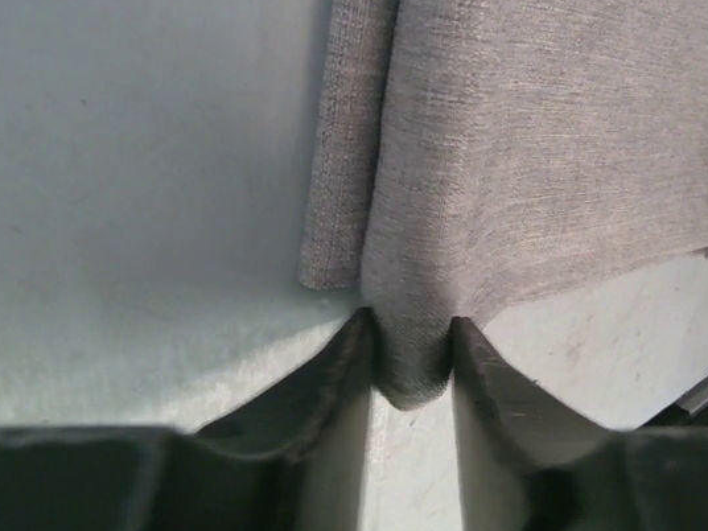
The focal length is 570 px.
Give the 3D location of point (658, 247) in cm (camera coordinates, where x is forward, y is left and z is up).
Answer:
(24.2, -13.8, 0.8)

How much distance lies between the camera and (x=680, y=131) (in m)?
0.214

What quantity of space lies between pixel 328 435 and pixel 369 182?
0.244 feet

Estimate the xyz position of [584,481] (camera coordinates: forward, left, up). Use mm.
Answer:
(41, -17, -16)

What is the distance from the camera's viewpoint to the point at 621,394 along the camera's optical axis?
1.031 ft

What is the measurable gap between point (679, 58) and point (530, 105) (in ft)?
0.274

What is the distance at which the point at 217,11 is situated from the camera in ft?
0.340

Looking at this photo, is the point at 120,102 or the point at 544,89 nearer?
the point at 120,102

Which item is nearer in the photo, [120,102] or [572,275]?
[120,102]

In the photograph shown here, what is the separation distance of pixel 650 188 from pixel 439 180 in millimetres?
131

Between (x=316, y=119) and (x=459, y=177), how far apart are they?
0.036 metres

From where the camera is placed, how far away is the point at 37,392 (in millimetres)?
116

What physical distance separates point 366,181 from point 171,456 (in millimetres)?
105

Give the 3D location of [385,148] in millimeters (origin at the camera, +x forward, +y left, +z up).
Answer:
(131, -8, 27)

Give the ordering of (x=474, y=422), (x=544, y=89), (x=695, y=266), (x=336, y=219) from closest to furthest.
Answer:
1. (x=474, y=422)
2. (x=336, y=219)
3. (x=544, y=89)
4. (x=695, y=266)

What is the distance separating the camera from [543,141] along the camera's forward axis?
165mm

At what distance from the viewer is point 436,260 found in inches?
5.39

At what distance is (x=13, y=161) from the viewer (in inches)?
3.82

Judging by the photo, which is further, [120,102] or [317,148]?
[317,148]

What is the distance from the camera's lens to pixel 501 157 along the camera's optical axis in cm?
15.6

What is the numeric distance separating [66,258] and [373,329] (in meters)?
0.067

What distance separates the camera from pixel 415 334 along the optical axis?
0.142 meters

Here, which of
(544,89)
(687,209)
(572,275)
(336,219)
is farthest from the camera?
(687,209)
